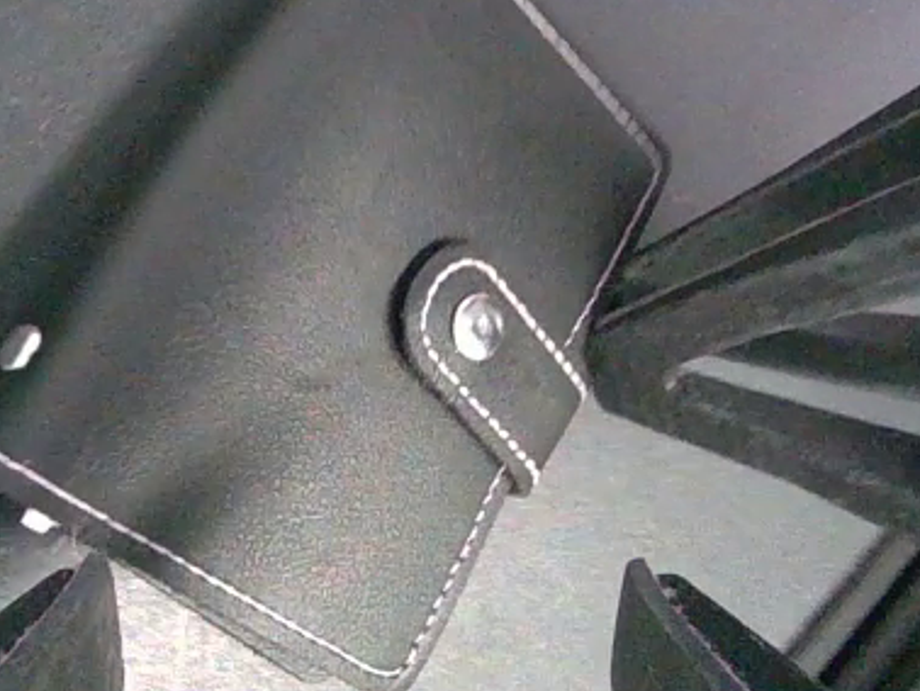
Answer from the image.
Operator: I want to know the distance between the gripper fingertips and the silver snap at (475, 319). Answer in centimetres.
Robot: about 6.0 centimeters
